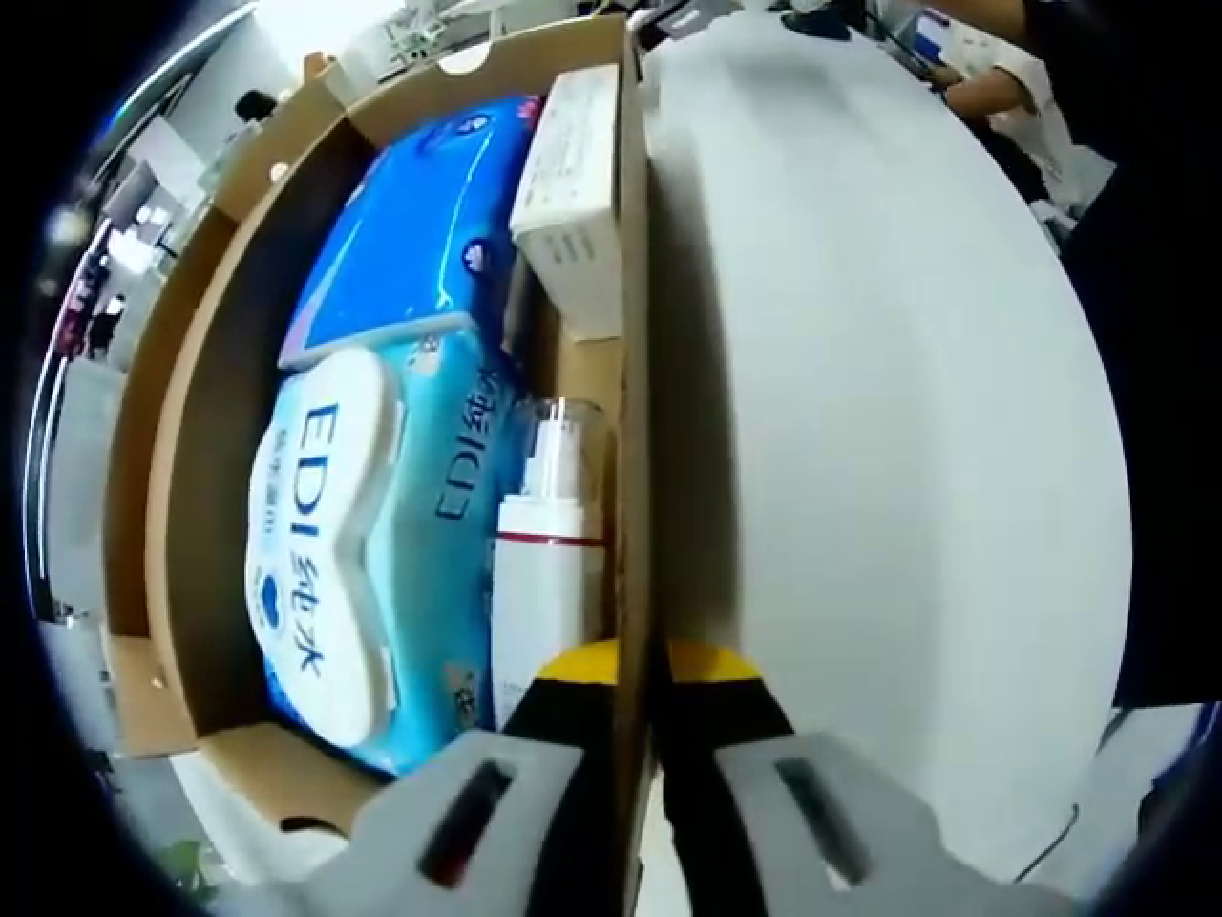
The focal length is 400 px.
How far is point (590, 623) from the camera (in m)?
0.107
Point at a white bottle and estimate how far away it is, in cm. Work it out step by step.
Location: (548, 526)
Endpoints: (495, 563), (602, 567)
Size in pixels = sqrt((602 - 495)**2 + (567 - 563)**2) = 107 px
Real size ~ 3.0 cm
Distance from the camera = focal length * real size / size in pixels = 400 * 3.0 / 107 = 11.2 cm
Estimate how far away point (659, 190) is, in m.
0.176
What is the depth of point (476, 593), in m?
0.104
